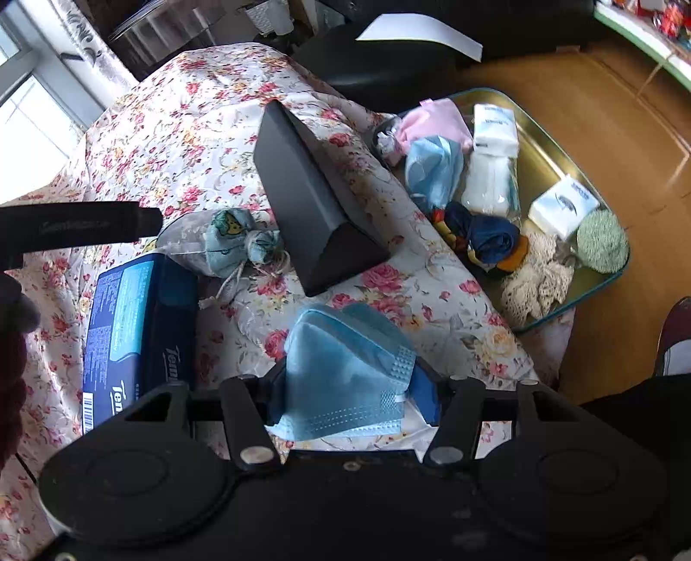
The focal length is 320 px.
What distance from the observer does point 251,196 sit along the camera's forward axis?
27.6cm

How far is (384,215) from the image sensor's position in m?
0.242

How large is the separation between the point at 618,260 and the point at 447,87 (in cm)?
49.3

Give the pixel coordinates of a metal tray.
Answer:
[557, 143]

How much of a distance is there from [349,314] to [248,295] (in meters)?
0.129

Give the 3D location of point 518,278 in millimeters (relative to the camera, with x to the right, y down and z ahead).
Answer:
(143, -6, 256)

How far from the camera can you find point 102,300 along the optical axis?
0.202 m

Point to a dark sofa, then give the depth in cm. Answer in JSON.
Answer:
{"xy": [389, 65], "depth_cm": 47.6}

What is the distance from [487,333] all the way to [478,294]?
0.029 m

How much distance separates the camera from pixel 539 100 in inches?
28.45

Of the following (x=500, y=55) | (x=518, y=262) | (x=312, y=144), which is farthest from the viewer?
(x=500, y=55)

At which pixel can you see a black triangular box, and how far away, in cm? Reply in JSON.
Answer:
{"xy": [311, 203], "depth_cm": 18.5}

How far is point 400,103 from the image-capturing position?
20.51 inches

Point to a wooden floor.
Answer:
(605, 78)

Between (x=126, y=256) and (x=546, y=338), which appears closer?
(x=546, y=338)

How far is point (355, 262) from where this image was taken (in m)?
0.206

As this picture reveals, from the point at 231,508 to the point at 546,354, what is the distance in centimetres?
30.1

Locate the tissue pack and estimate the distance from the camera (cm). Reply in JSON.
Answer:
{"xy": [130, 328], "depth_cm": 18.2}

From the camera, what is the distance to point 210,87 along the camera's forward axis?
385mm

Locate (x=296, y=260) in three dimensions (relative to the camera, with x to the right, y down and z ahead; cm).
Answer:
(-3.9, -1.6, 21.5)

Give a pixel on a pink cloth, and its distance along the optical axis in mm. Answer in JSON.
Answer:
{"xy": [436, 119], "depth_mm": 312}

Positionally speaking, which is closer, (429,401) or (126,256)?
(429,401)

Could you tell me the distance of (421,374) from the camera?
0.113 meters
